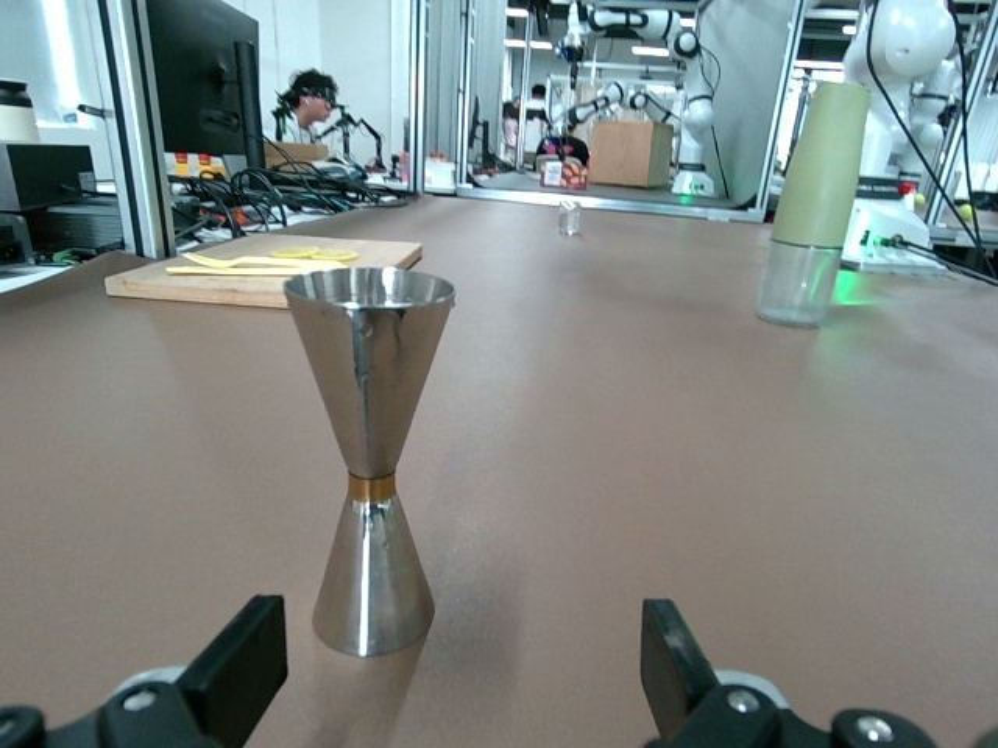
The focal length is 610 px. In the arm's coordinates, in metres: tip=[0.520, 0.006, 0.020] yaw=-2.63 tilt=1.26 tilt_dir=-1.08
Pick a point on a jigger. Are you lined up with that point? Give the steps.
Jigger: pixel (368, 323)
Spot straight below the gripper: (464, 698)
Gap right in the image ~ -0.025 m
Gap up in the image ~ 0.012 m
Image right, in the arm's axes = (cos(yaw), sin(yaw)) = (cos(-2.63), sin(-2.63)) = (-0.872, -0.490)
Image up, in the arm's axes = (-sin(yaw), cos(yaw)) = (0.490, -0.872)
Move = gap right * image right + gap up * image up = -0.025 * (-0.872, -0.490) + 0.012 * (0.490, -0.872) = (0.028, 0.002) m
New position = tip + move = (0.520, 0.006) + (0.028, 0.002) = (0.548, 0.008) m
Length of the move = sqrt(0.028**2 + 0.002**2) = 0.028 m
Lined up (within 0.02 m)? 0.028 >= 0.02, so no
